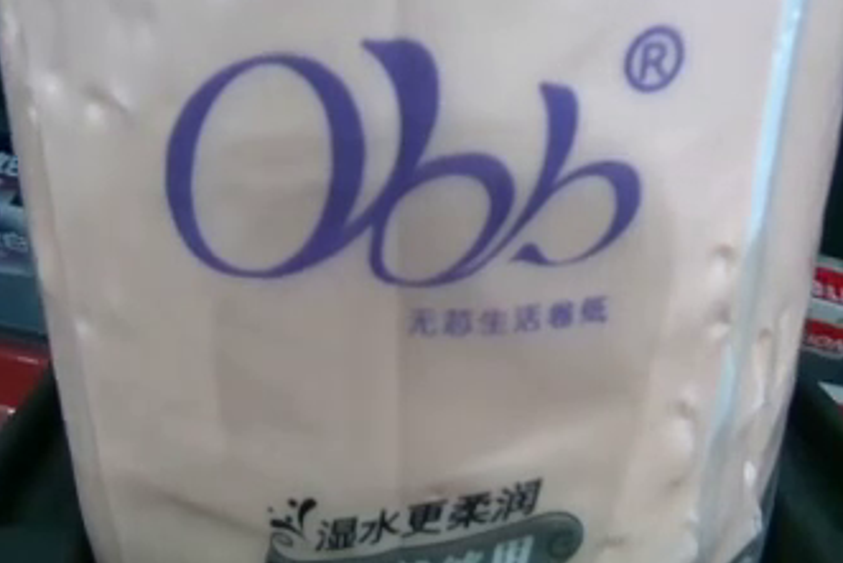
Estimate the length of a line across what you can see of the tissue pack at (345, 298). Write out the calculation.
Actual span ≈ 6.5 cm
Opposite edges: (42, 298), (806, 298)
Span in the image = 806 − 42 = 764 px
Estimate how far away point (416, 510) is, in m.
0.070
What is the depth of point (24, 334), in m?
0.398
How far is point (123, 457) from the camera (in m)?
0.074
